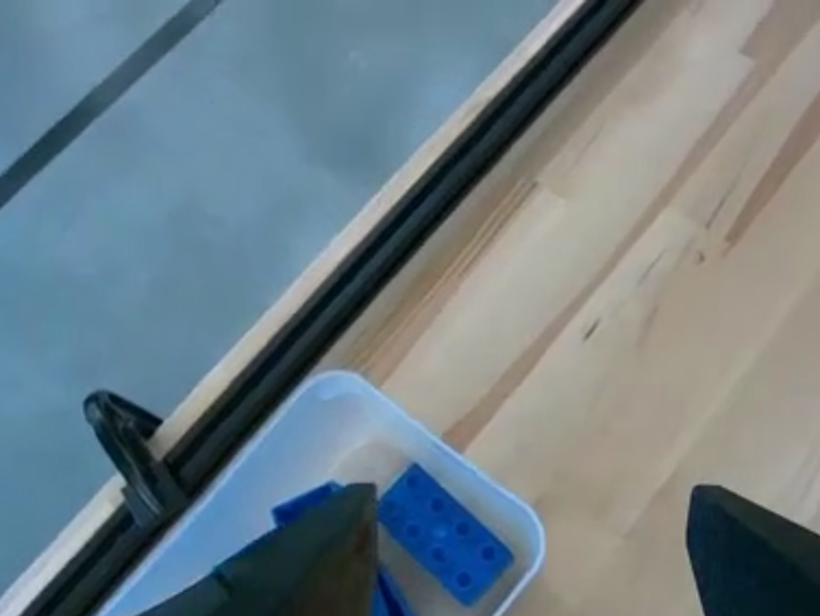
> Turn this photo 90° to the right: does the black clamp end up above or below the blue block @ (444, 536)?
Above
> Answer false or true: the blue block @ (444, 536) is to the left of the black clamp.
False
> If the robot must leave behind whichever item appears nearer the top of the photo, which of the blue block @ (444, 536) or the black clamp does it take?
The blue block
